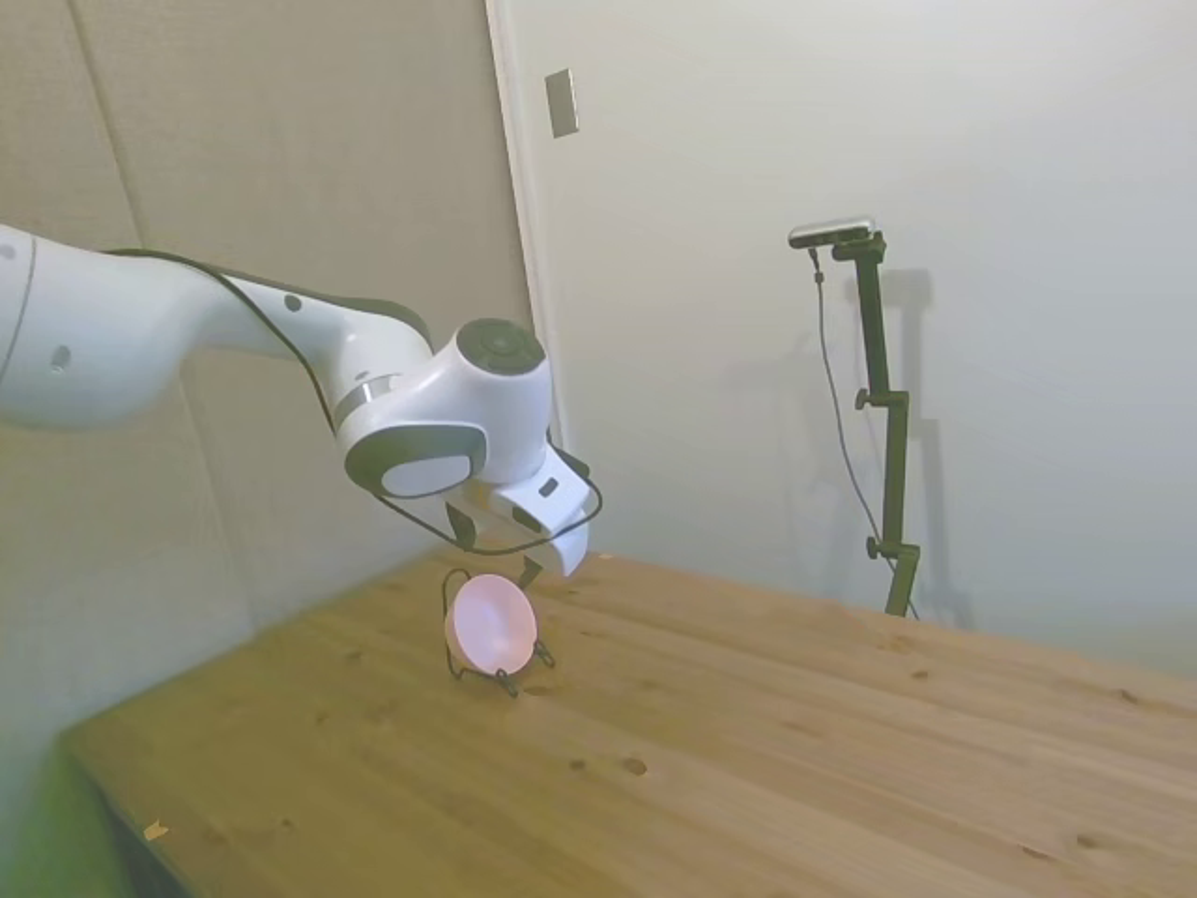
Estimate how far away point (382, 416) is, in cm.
55.2
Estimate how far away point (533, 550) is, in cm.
72.3
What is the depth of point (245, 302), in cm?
53.8
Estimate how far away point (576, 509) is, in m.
0.673
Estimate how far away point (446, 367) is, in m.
0.559
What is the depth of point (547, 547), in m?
0.703
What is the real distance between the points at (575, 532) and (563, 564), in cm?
3.4
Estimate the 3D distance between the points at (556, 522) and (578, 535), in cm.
4.5
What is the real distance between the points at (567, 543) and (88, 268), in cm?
41.8
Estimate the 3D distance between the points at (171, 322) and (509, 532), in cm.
36.8
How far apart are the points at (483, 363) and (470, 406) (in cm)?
3.6
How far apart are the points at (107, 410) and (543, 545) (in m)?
0.382
